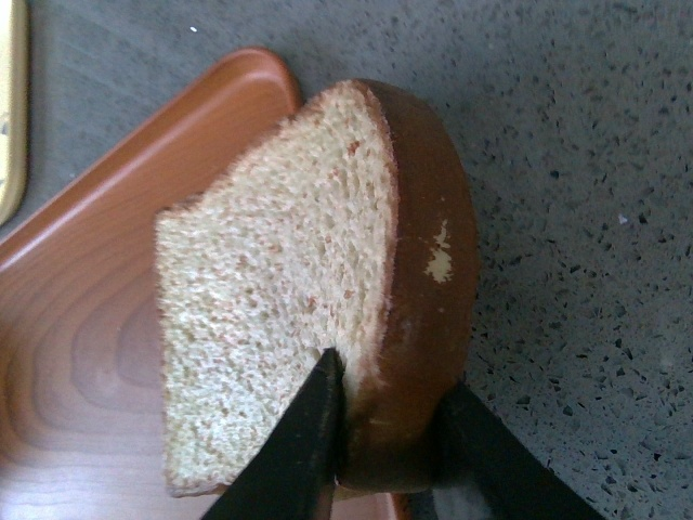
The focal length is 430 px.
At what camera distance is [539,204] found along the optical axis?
12.8cm

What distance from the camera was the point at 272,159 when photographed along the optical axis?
13.7cm

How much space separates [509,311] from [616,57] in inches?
3.12

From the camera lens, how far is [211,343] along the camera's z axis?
152 millimetres

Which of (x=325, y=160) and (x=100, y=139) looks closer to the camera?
(x=325, y=160)

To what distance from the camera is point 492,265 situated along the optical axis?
132 mm

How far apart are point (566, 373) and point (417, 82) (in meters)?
0.11

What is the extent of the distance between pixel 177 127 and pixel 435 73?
13.3cm

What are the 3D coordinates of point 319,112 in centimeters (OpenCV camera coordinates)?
(-0.7, -4.2, 11.8)

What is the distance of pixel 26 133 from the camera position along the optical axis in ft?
1.06

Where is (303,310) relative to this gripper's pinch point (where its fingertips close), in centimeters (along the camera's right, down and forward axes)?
(-2.0, -1.0, 2.0)

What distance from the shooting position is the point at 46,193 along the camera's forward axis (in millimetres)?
293

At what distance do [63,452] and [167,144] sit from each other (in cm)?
17.4

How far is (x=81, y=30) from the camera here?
0.30m

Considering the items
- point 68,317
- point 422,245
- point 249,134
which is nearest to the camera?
point 422,245

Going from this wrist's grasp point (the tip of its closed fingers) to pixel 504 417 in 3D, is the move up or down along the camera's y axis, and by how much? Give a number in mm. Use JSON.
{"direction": "down", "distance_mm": 22}

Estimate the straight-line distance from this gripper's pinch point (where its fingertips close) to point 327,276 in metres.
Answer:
0.03

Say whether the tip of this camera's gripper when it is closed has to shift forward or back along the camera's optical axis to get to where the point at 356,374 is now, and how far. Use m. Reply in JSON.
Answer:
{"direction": "back", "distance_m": 0.020}

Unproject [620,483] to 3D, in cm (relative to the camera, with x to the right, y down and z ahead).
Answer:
(7.0, 5.5, 10.8)

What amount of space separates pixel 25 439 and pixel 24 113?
23.5 centimetres

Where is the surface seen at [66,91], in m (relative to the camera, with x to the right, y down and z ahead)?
(-0.197, -0.122, 0.301)

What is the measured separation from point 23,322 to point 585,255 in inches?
12.54

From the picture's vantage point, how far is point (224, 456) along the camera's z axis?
0.461 ft

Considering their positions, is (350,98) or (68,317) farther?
(68,317)

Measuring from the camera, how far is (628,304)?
11.3cm

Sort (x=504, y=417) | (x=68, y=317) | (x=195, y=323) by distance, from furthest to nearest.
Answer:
(x=68, y=317)
(x=195, y=323)
(x=504, y=417)

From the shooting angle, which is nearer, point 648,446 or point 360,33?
point 648,446
